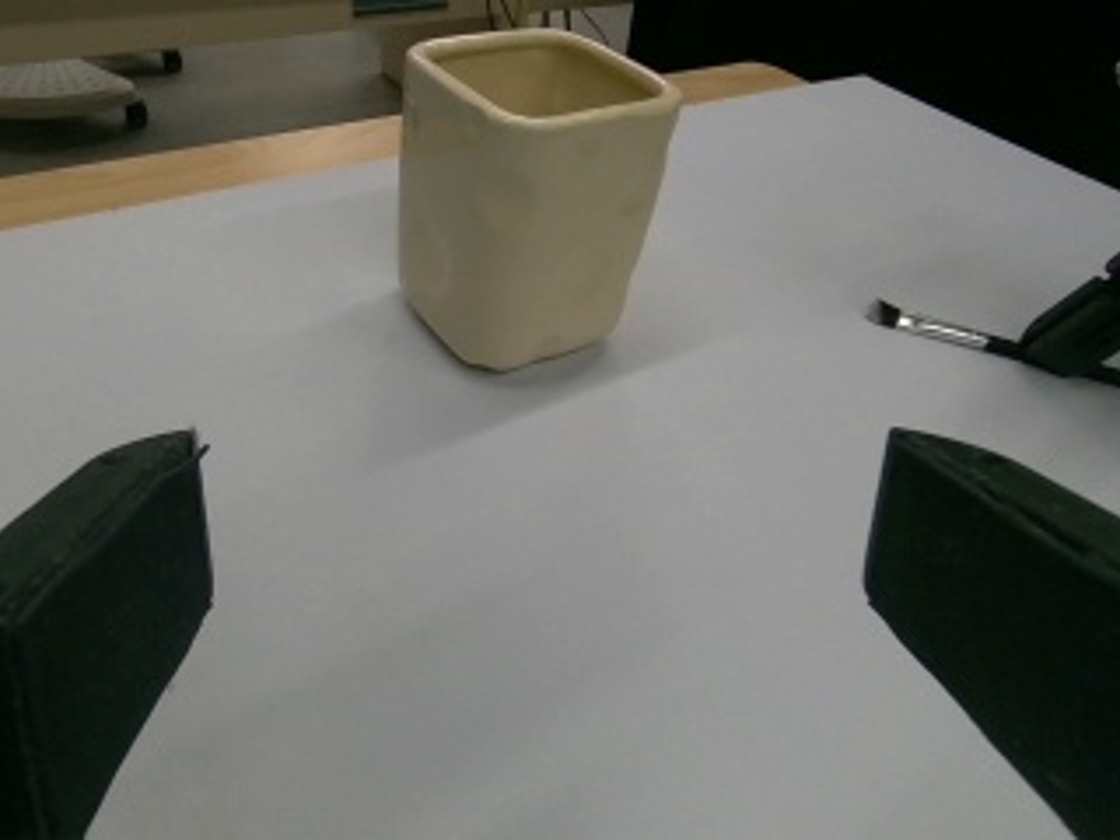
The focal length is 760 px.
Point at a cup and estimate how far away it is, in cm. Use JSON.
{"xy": [537, 187], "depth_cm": 24.9}
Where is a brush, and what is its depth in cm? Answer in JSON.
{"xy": [943, 327], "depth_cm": 36.5}
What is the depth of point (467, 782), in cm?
19.6
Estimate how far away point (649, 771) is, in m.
0.201
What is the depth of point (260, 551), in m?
0.242
